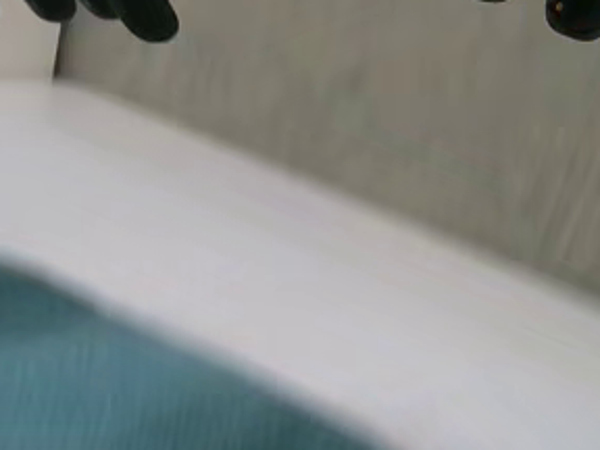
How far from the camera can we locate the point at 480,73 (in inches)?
25.89

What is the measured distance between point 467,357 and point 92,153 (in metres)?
0.356

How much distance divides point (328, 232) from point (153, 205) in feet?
0.449

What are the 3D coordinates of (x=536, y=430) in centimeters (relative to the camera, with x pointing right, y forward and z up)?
(11.7, 42.0, -10.3)

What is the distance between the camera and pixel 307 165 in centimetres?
75.2

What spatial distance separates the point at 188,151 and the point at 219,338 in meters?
0.354

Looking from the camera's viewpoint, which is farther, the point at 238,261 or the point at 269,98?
the point at 269,98

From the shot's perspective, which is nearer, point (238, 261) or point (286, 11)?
point (238, 261)

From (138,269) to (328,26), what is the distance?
335 mm

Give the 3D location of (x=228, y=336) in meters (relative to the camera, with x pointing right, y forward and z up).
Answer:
(-0.038, 0.432, -0.059)

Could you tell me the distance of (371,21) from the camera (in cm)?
70.0

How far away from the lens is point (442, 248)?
2.192ft

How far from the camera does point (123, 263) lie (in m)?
0.487

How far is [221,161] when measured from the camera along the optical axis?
2.458ft

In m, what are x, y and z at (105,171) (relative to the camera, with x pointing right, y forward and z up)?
(-0.153, 0.634, 0.042)

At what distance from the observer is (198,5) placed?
0.793 meters

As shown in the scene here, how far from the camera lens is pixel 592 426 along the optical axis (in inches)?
17.31

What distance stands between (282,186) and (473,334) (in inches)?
9.93

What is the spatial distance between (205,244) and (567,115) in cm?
29.1

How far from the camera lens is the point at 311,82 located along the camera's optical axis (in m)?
0.740
